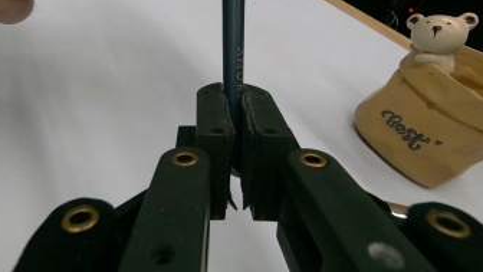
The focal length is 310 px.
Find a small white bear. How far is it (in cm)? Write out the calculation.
Pixel: (440, 30)
Edges: (442, 17), (444, 70)
Size in the image = √((444 - 442)² + (70 - 17)²) = 53 px
Actual size ≈ 3.2 cm
Depth = focal length × actual size / size in the image = 310 × 3.2 / 53 = 18.7 cm
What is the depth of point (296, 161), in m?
0.070
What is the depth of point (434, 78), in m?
0.189
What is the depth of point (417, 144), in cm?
20.3
